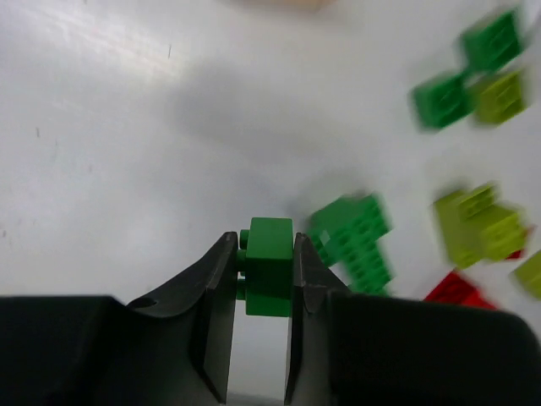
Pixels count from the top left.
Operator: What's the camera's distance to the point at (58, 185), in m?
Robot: around 0.208 metres
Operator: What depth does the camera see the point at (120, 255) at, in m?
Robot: around 0.232 metres
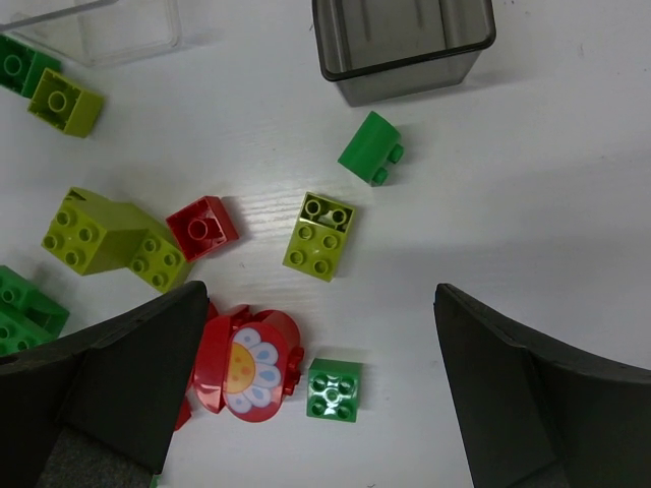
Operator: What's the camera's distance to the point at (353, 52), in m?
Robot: around 0.246 metres
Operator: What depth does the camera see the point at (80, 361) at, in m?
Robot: around 0.078 metres
